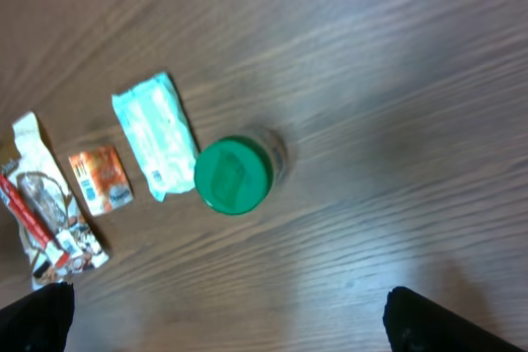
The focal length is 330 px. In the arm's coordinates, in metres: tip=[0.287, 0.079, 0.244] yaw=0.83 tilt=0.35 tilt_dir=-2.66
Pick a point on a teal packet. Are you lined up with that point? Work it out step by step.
Teal packet: pixel (148, 111)
Spot straight below the gripper: (315, 142)
Gap right in the image: about -0.175 m
Gap up in the image: about 0.026 m
Image right, in the arm's axes = (cos(yaw), sin(yaw)) = (cos(0.83), sin(0.83)) = (0.675, 0.738)
Image up, in the arm's axes = (-sin(yaw), cos(yaw)) = (-0.738, 0.675)
Move = gap right * image right + gap up * image up = -0.175 * (0.675, 0.738) + 0.026 * (-0.738, 0.675) = (-0.137, -0.112) m
Target = tip + move = (0.287, 0.079) + (-0.137, -0.112) = (0.150, -0.033) m
Distance to move = sqrt((-0.137)^2 + (-0.112)^2) = 0.177 m
Lined up (within 0.02 m)? 0.177 >= 0.02, so no
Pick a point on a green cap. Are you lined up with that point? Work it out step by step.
Green cap: pixel (234, 170)
Spot straight below the gripper: (315, 142)
Gap right in the image: about -0.057 m
Gap up in the image: about -0.013 m
Image right, in the arm's axes = (cos(yaw), sin(yaw)) = (cos(0.83), sin(0.83)) = (0.675, 0.738)
Image up, in the arm's axes = (-sin(yaw), cos(yaw)) = (-0.738, 0.675)
Move = gap right * image right + gap up * image up = -0.057 * (0.675, 0.738) + (-0.013) * (-0.738, 0.675) = (-0.029, -0.051) m
Target = tip + move = (0.287, 0.079) + (-0.029, -0.051) = (0.258, 0.028) m
Distance to move = sqrt((-0.029)^2 + (-0.051)^2) = 0.059 m
Lined up (within 0.02 m)? 0.059 >= 0.02, so no
